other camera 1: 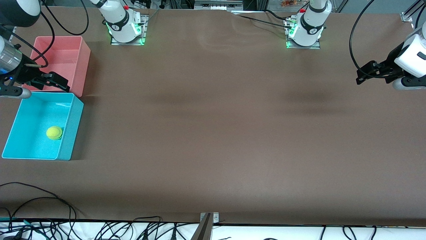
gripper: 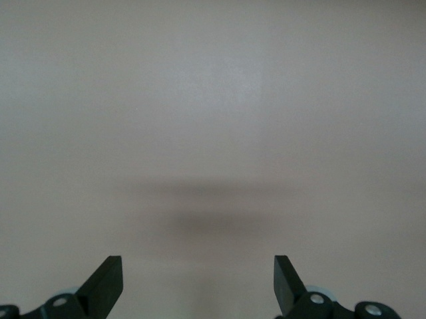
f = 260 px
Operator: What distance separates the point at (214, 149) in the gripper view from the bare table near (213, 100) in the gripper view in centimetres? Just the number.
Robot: 10.6
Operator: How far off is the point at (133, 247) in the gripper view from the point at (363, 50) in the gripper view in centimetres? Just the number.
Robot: 67.0
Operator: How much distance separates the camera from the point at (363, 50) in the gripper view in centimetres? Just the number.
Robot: 53.3
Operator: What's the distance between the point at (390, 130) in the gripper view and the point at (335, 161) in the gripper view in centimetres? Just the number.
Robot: 13.3
